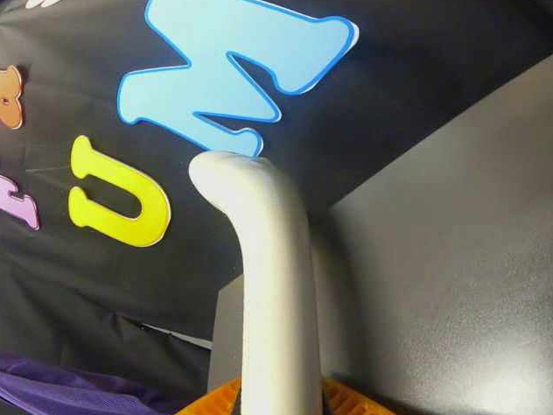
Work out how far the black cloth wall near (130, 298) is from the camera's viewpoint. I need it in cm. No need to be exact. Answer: About 87 centimeters
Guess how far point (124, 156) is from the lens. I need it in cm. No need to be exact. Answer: About 52 centimeters
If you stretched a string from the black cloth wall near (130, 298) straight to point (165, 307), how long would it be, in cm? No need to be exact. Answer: About 15 centimeters
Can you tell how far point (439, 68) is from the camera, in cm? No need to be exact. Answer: About 31 centimeters
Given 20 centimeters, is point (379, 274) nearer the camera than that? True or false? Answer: True
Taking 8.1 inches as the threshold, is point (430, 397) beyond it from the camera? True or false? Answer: False
